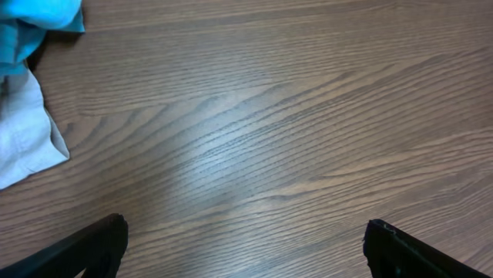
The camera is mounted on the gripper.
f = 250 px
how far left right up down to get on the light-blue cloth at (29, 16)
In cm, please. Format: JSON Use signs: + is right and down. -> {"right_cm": -16.9, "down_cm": -7.3}
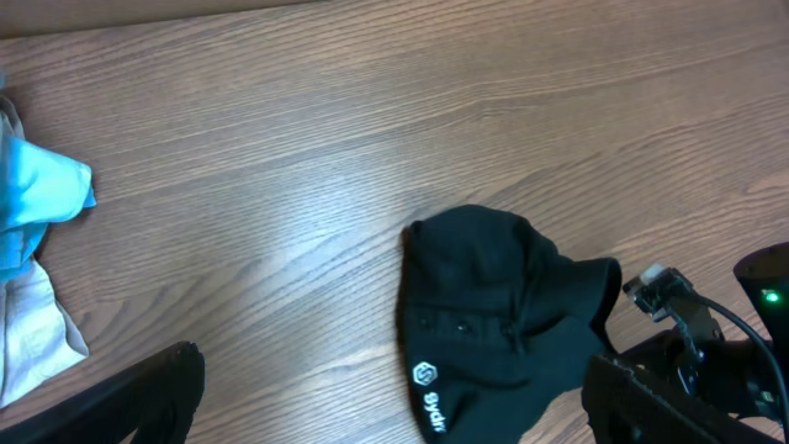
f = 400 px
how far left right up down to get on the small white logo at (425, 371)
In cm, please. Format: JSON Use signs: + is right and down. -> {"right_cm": 3.0, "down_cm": 23.5}
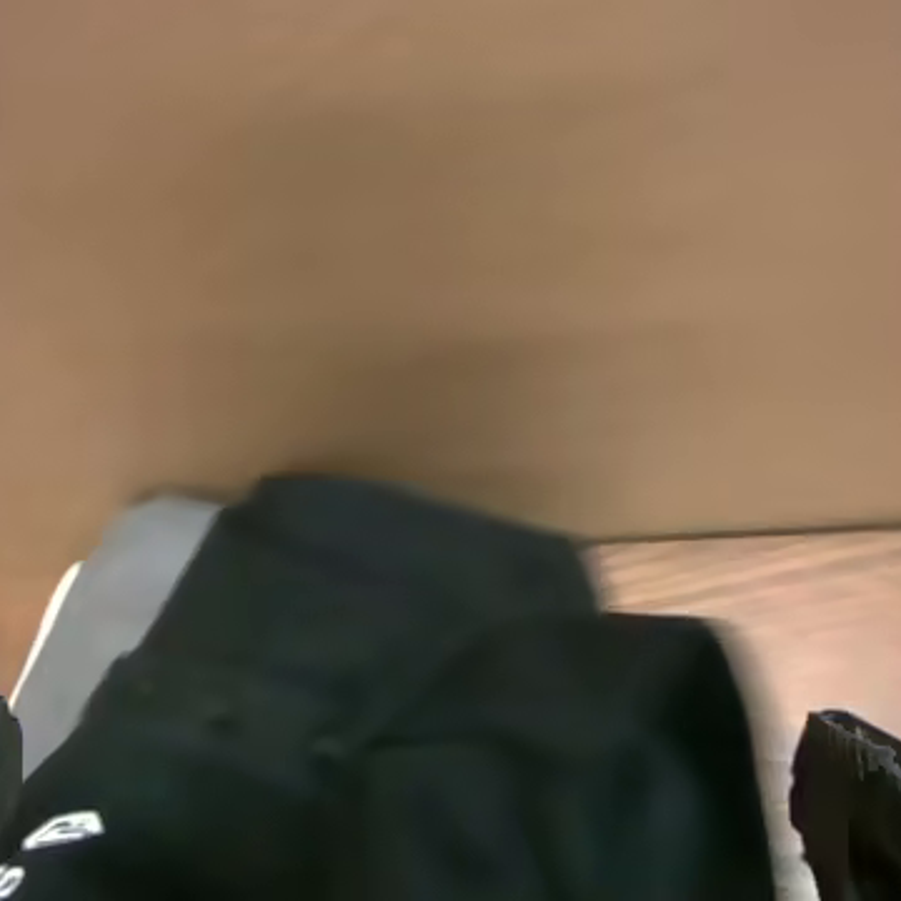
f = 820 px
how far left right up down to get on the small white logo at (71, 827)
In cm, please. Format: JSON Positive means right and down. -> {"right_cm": -11.6, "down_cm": 16.5}
